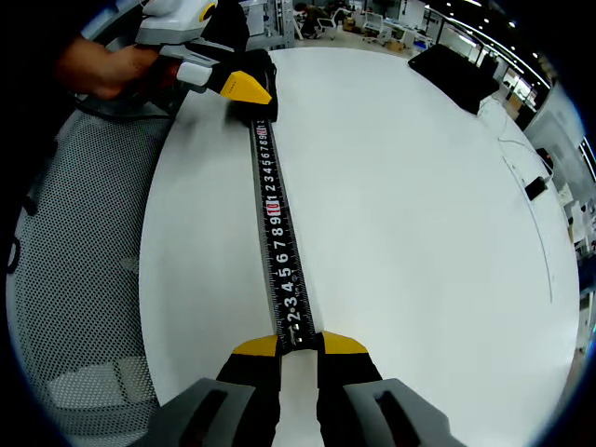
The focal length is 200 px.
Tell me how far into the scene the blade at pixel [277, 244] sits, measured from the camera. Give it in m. roughly 0.126 meters
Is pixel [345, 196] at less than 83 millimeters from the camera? no
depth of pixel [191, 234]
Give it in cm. roughly 15.7 centimeters
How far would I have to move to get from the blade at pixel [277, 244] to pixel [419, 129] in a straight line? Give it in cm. roughly 24.1 centimeters
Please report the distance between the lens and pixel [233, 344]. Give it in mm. roughly 126 millimeters
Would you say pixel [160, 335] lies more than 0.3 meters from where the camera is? no
